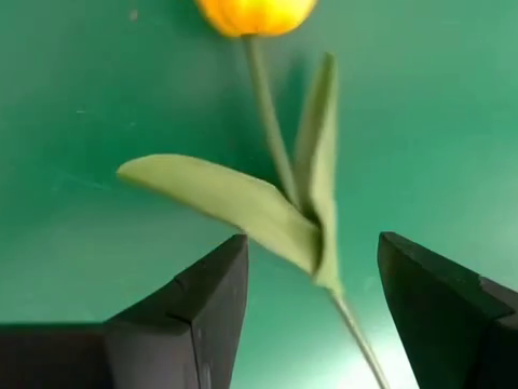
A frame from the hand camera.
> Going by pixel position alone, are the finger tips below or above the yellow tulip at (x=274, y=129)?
Below
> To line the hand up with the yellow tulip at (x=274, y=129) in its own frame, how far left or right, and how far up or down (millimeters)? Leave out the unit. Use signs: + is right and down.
-10, -33
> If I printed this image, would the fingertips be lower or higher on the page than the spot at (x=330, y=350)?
Higher
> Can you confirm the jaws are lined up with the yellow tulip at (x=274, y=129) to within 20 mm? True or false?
False
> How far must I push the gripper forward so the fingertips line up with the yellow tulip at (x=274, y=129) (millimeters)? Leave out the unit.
28
